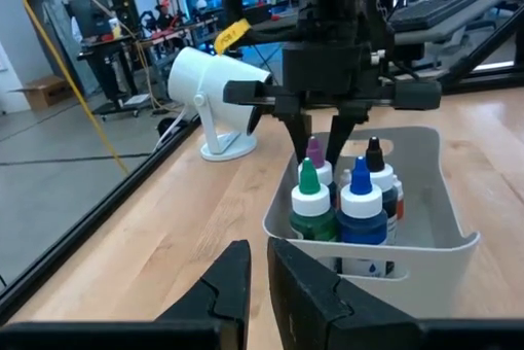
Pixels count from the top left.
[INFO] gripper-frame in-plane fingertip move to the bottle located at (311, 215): right by 5.2 cm, then down by 4.5 cm
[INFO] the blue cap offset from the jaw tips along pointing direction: 12.1 cm
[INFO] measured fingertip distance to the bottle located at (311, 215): 14.0 cm
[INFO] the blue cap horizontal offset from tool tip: right by 8.3 cm
